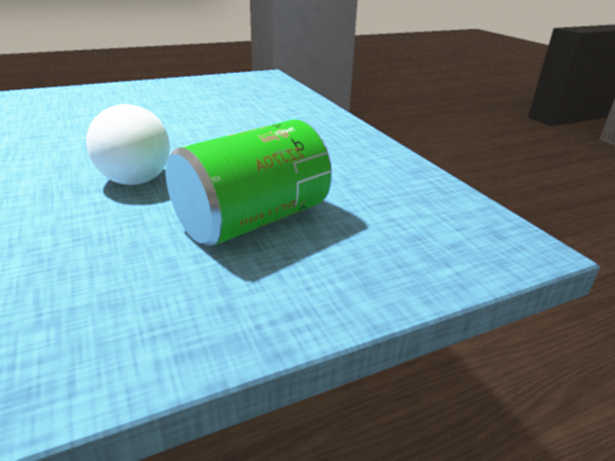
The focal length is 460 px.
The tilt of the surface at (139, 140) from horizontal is 65°.
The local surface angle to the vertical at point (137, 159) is 1°.
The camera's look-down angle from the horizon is 32°.
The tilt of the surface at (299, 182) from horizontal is 81°.
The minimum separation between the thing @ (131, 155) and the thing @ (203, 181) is 5 centimeters.
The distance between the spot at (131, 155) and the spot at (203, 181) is 12 centimeters.
